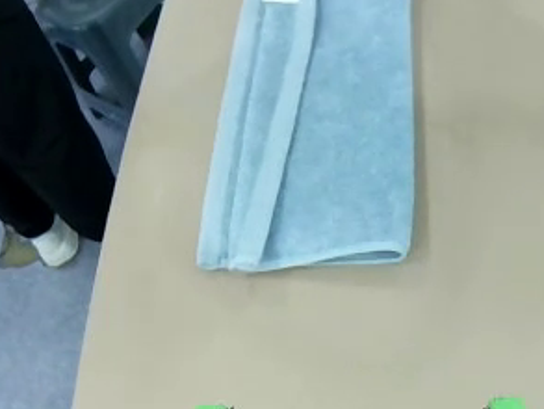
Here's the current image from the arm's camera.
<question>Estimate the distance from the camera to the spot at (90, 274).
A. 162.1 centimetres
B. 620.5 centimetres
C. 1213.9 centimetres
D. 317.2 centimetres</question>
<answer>A.</answer>
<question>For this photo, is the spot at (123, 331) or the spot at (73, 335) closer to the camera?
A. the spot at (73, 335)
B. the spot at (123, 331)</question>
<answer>B.</answer>
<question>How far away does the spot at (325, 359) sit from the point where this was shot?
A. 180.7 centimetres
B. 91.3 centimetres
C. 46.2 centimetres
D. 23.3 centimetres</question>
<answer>C.</answer>
